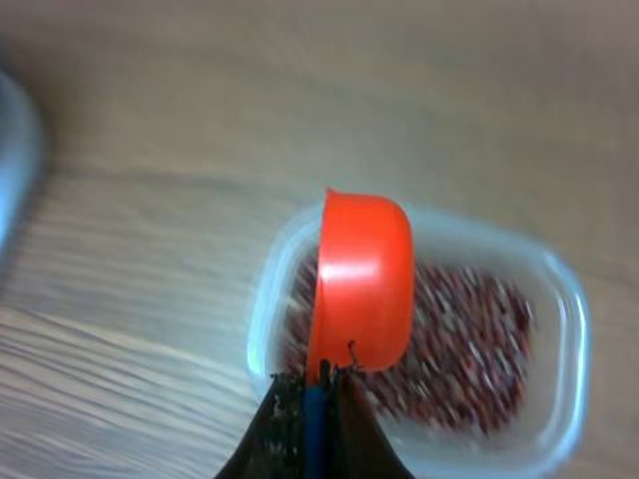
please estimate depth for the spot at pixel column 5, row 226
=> 279 millimetres
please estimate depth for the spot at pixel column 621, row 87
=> 318 millimetres
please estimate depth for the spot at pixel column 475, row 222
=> 292 millimetres
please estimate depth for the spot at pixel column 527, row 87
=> 318 millimetres
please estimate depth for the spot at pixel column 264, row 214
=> 295 millimetres
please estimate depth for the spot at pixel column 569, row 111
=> 313 millimetres
